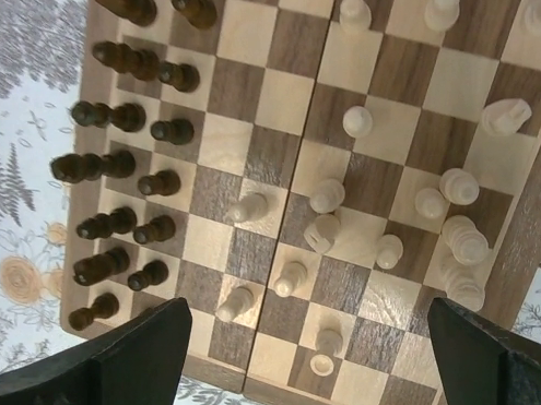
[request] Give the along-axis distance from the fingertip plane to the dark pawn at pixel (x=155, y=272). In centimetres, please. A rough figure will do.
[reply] It's 8 cm.
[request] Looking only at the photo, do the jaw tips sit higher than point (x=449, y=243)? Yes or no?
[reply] No.
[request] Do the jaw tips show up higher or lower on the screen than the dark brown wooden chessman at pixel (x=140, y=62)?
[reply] In the shot, the jaw tips appear lower than the dark brown wooden chessman at pixel (x=140, y=62).
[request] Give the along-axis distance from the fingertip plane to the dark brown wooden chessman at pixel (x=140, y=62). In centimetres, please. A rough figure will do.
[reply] It's 15 cm.
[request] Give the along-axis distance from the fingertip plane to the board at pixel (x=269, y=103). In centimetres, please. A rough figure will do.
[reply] It's 14 cm.
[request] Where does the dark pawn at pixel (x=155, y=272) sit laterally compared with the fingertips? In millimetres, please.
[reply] 96 mm left or so.
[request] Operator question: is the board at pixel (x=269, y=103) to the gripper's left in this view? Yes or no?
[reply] Yes.
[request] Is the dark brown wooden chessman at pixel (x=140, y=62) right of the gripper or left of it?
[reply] The dark brown wooden chessman at pixel (x=140, y=62)? left.
